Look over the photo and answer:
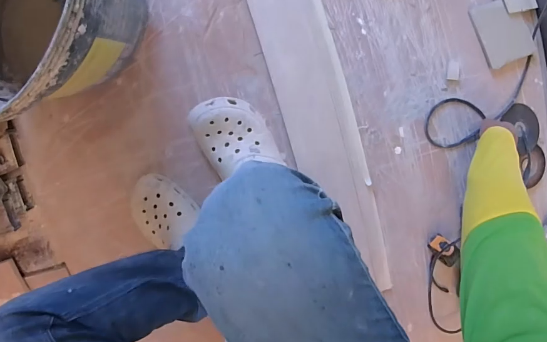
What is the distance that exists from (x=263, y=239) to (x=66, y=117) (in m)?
0.622

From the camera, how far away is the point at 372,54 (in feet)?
2.151

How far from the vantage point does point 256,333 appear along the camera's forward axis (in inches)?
9.09

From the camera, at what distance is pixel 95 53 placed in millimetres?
477

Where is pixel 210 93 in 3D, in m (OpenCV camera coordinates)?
(-0.111, -0.137, 0.667)

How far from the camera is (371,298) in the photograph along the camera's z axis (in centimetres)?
26.8

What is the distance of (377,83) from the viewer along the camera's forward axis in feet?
2.179

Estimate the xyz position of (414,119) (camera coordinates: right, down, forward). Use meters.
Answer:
(0.259, -0.097, 0.678)

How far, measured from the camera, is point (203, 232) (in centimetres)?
23.8

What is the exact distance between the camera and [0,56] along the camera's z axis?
1.760 feet

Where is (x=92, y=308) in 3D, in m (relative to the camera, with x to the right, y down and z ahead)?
(-0.222, 0.167, 0.417)

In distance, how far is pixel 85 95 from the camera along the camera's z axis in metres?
0.676

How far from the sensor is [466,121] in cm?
66.7
